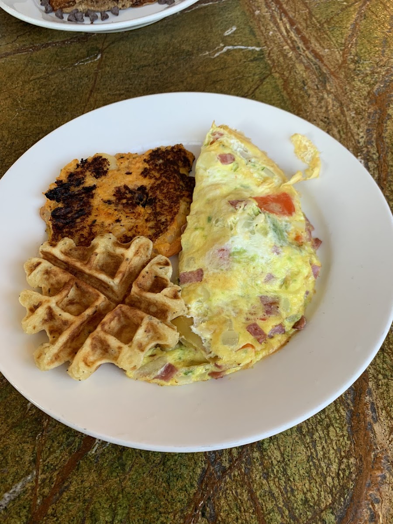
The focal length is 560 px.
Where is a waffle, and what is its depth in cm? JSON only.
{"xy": [99, 304], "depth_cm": 37.7}
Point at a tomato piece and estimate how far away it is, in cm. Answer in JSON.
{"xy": [276, 204], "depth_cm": 42.4}
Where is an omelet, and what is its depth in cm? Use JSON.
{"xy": [239, 262], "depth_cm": 39.4}
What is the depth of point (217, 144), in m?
0.442
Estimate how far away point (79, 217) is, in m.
0.429
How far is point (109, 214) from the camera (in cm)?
43.1
